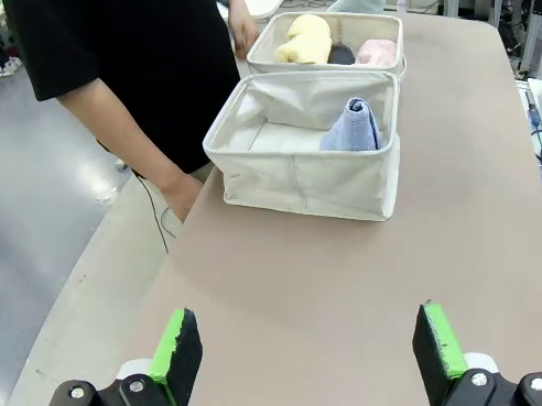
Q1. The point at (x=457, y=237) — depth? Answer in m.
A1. 0.554

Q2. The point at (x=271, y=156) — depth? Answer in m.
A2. 0.550

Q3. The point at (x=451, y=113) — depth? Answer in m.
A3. 0.736

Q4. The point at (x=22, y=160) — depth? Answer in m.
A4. 2.488

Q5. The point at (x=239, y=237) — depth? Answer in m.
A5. 0.617

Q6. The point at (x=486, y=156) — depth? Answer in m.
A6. 0.648

